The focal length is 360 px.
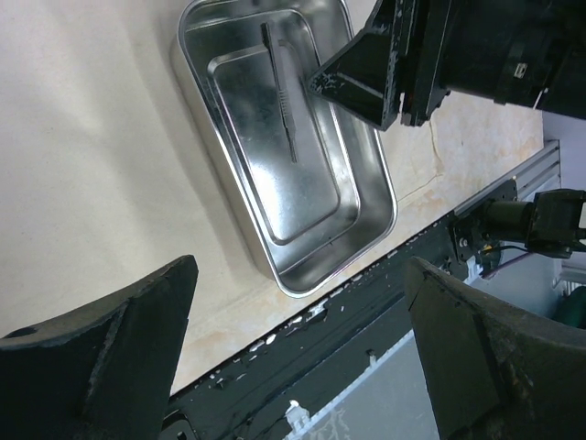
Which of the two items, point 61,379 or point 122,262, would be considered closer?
point 61,379

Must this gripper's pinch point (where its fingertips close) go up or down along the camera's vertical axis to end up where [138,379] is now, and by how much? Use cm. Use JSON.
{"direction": "down", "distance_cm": 2.5}

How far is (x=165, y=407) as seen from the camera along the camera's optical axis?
0.389 feet

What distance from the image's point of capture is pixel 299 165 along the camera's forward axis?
1.138 feet

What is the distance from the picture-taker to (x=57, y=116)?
0.228 metres

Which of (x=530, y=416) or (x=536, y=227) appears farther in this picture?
(x=536, y=227)

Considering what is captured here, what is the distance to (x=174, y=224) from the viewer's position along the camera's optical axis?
0.919 ft

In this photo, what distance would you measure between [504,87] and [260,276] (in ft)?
0.777

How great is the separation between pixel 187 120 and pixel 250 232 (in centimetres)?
10.1

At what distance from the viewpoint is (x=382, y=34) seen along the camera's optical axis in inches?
8.49

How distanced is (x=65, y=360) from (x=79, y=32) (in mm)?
242

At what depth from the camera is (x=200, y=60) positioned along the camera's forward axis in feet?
0.921

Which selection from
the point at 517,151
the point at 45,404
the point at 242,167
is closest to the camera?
the point at 45,404

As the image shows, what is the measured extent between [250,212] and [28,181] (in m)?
0.143

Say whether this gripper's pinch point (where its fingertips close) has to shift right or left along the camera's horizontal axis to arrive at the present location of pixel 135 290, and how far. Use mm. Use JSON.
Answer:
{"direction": "left", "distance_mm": 50}

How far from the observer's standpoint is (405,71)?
0.222 meters

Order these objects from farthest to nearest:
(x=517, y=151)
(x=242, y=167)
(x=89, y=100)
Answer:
(x=517, y=151) > (x=242, y=167) > (x=89, y=100)

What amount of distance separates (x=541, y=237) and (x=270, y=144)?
15.09 inches

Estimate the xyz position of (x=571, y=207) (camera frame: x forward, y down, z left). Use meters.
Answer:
(0.445, -0.016, -0.345)

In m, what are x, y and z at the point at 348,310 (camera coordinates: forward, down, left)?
(0.410, 0.103, -0.058)

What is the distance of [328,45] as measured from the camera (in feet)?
1.097

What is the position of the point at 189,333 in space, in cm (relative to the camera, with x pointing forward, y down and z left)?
(29.7, 9.4, 9.0)

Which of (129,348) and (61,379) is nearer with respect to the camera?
(61,379)

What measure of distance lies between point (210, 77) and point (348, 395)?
1.212 feet

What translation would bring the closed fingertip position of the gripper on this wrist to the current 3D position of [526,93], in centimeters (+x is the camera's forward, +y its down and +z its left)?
(4.2, -8.7, -12.2)

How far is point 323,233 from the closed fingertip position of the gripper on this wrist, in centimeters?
22.4

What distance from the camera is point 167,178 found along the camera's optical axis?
0.273 m
